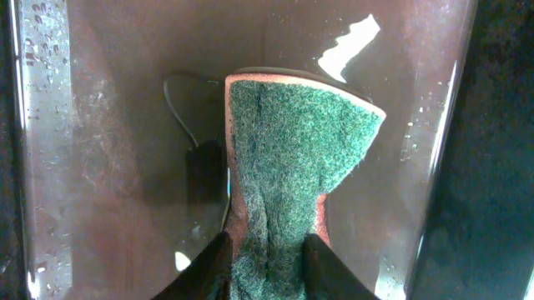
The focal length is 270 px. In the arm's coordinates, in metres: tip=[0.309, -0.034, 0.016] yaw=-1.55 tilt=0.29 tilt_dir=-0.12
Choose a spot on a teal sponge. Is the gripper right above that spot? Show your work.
Teal sponge: at (303, 130)
Spot straight below the gripper: (265, 246)
Gap right in the image ≈ 0.010 m
Gap up in the image ≈ 0.042 m
Image right, in the arm's axes = (cos(yaw), sin(yaw)) = (cos(-1.55), sin(-1.55)) = (0.021, -1.000)
Image up, in the arm's axes = (-sin(yaw), cos(yaw)) = (1.000, 0.021)
Move = gap right × image right + gap up × image up = 0.010 × (0.021, -1.000) + 0.042 × (1.000, 0.021) = (0.042, -0.009) m
Target = tip + move = (0.309, -0.034) + (0.042, -0.009) = (0.351, -0.043) m
Length of the move = √(0.042² + (-0.009)²) = 0.043 m
Lined up (within 0.02 m)? 0.043 ≥ 0.02, so no
